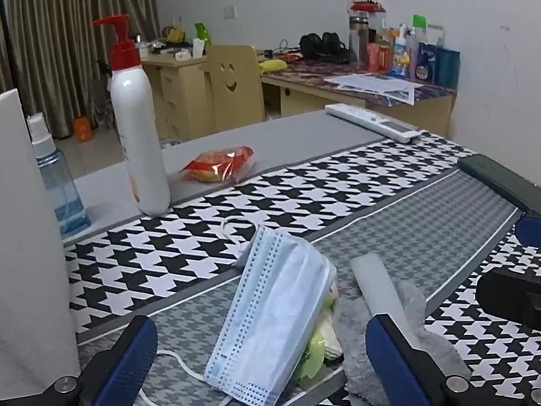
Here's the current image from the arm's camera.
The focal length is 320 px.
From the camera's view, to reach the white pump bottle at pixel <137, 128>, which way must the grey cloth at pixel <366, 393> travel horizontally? Left
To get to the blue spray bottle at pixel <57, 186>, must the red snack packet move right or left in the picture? Left
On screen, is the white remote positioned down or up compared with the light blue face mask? Up
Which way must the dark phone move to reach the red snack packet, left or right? Left
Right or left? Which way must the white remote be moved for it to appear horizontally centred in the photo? Left
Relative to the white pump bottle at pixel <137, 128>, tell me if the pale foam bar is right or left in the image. Right
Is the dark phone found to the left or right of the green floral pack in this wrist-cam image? Right
